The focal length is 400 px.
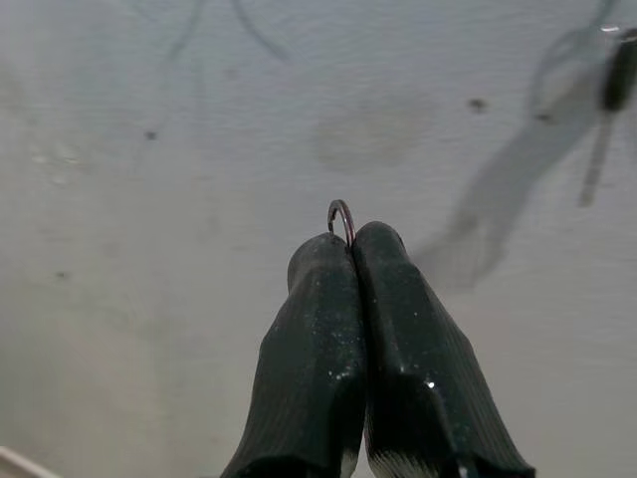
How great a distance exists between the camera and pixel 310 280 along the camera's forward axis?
71 mm

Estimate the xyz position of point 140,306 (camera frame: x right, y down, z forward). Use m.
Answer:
(-0.172, 0.070, 0.383)

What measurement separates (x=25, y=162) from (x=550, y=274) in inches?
17.67

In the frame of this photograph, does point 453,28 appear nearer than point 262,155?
Yes

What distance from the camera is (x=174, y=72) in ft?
0.91

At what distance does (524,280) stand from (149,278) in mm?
304

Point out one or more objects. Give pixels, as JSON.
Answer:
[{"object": "thin dark key ring", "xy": [344, 213]}]

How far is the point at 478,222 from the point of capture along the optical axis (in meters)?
0.23

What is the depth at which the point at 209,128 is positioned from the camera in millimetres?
283

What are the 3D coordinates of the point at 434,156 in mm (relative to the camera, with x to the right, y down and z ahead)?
(66, -44, 231)

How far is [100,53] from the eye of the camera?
296mm

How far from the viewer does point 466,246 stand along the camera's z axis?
0.24 meters

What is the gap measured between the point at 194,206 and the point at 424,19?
0.676 ft

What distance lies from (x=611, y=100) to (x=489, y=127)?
0.05m

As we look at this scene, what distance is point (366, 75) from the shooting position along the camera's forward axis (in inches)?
9.07

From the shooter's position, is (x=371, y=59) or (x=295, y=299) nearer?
(x=295, y=299)

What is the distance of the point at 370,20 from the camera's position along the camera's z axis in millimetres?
220

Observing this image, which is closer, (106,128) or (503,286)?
(503,286)
